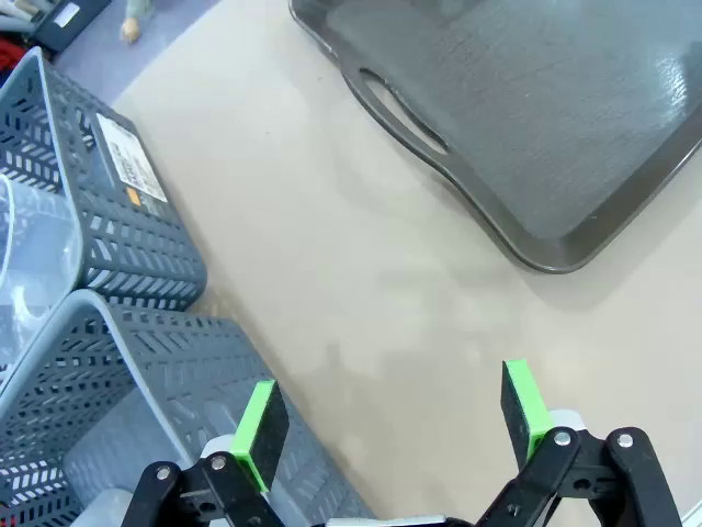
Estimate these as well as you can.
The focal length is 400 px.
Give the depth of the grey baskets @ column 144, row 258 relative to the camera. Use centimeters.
20.7 cm, roughly.
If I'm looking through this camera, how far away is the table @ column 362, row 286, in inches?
The camera is 10.0 in from the table @ column 362, row 286.
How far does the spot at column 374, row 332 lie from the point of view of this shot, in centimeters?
24.9 cm or so.
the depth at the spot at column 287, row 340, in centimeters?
Roughly 26.1 cm from the viewpoint.
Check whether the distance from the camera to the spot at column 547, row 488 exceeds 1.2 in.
Yes
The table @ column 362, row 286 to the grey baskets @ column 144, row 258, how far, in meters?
I get 0.135 m.
